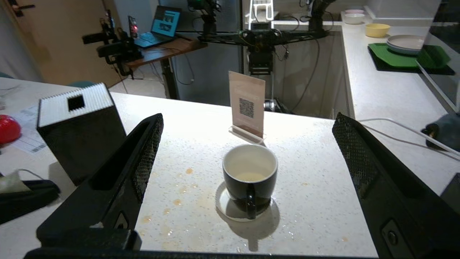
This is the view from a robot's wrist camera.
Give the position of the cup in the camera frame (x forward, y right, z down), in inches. (15.9, 1.4, 2.2)
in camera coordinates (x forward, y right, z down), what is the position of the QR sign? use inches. (21.6, 1.6, -2.5)
